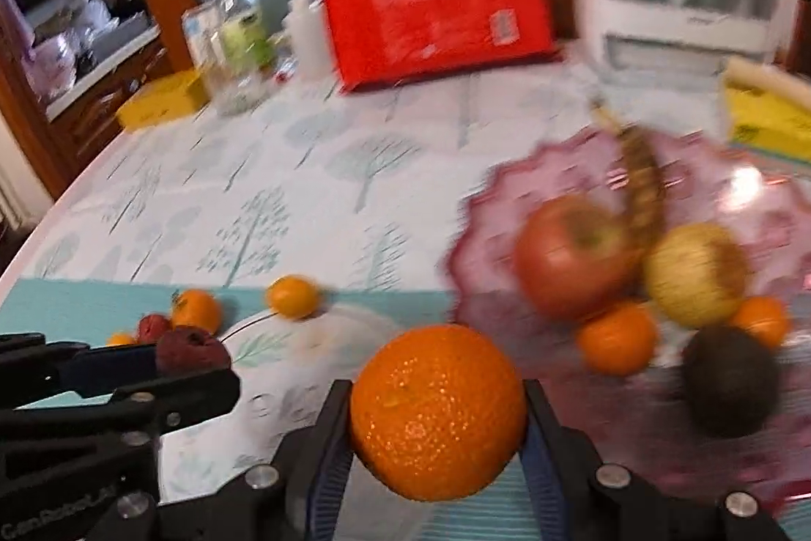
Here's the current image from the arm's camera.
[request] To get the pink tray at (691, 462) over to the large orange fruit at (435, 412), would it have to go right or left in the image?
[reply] Left.
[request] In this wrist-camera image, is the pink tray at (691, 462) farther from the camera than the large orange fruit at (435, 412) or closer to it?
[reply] Farther.
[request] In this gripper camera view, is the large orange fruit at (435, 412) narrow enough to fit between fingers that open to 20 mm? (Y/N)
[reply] N.
